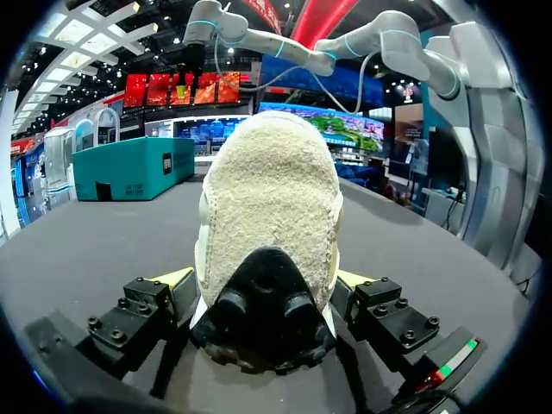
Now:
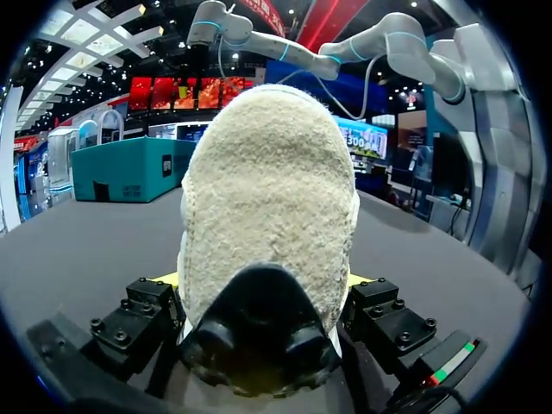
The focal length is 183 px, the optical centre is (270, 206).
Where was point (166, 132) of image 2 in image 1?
[162, 128]
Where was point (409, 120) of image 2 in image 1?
[406, 113]
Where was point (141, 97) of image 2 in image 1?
[137, 94]
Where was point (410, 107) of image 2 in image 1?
[407, 100]
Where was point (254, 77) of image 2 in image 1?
[249, 71]
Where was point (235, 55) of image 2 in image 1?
[231, 50]
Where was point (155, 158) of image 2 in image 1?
[156, 157]
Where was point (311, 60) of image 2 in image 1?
[307, 57]
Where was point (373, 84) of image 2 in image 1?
[369, 78]
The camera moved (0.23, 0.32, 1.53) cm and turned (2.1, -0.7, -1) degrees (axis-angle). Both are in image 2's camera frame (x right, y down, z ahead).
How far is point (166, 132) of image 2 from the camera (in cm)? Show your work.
Match in image 1: (162, 128)
Lens distortion: too large to triangulate
Estimated depth ≈ 443.7 cm
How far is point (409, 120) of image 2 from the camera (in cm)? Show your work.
Match in image 1: (406, 113)
Lens distortion: too large to triangulate
Estimated depth ≈ 301.9 cm
